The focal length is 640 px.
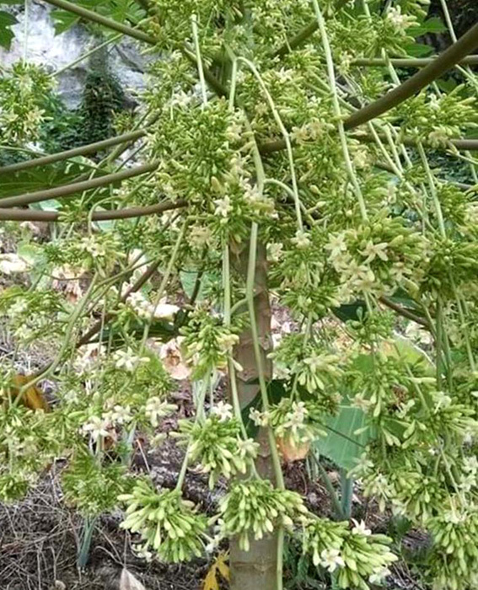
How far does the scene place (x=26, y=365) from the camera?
1968mm

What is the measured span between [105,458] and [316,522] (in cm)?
92

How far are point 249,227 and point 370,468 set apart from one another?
0.77ft

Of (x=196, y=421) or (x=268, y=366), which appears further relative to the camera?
(x=268, y=366)

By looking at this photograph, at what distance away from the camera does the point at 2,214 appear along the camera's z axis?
0.58 m

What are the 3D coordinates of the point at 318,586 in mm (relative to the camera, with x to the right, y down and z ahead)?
(185, 679, 1491)

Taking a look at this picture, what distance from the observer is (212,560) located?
150cm

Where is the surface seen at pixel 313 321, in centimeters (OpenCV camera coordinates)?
(6, 2, 53)

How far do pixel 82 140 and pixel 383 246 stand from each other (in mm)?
5248

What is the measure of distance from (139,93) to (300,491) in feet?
4.75

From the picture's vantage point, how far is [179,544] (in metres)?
0.45

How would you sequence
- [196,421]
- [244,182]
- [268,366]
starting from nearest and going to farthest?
[196,421] < [244,182] < [268,366]

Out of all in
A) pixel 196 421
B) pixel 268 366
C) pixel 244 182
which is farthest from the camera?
pixel 268 366

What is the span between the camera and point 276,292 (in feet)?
2.68

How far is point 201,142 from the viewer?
1.74 ft

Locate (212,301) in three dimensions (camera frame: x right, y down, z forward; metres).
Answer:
(-0.03, 0.01, 0.79)

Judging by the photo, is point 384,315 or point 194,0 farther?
point 194,0

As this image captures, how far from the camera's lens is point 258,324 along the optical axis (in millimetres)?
690

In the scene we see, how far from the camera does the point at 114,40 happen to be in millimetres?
1093

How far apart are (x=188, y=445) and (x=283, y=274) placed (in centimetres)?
18

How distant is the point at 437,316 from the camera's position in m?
0.55

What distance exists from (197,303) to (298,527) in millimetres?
351

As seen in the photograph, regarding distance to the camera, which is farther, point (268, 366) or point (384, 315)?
point (268, 366)
